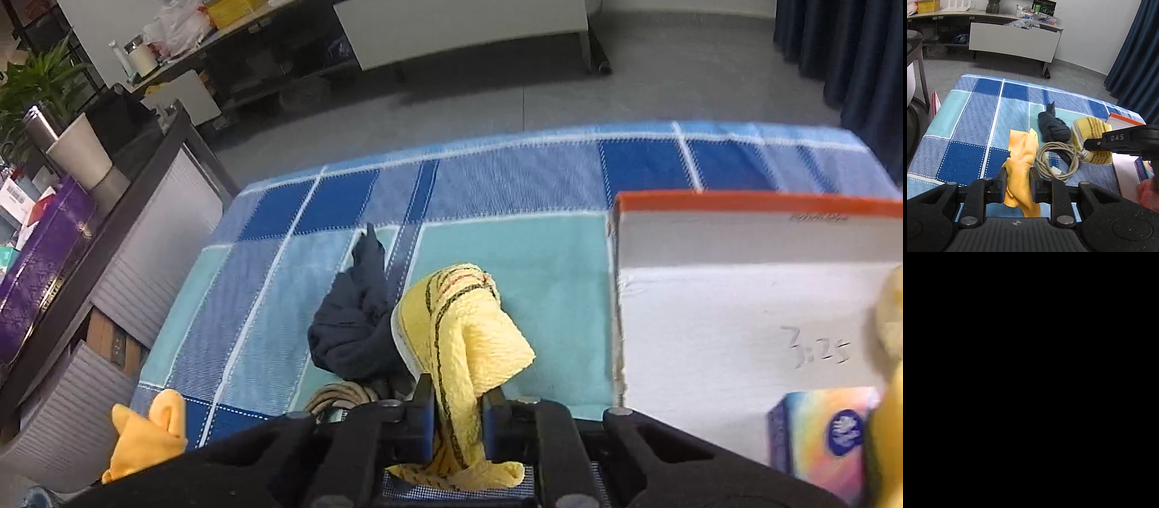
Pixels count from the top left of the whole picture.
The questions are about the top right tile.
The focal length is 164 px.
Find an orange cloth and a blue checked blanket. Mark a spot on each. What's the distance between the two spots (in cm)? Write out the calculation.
Orange cloth: pixel (1023, 154), depth ≈ 15.6 cm
Blue checked blanket: pixel (979, 120), depth ≈ 28.4 cm
Offset in the image plane ≈ 8.5 cm
Depth offset = 28.4 − 15.6 = 12.8 cm
Straight-line distance = √(offset in the image plane² + depth offset²) = √(8.5² + 12.8²) = 15.4 cm
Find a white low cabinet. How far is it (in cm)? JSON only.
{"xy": [1014, 42], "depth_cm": 98.6}
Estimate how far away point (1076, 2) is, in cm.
105.2
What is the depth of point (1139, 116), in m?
0.452
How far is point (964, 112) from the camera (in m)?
0.290
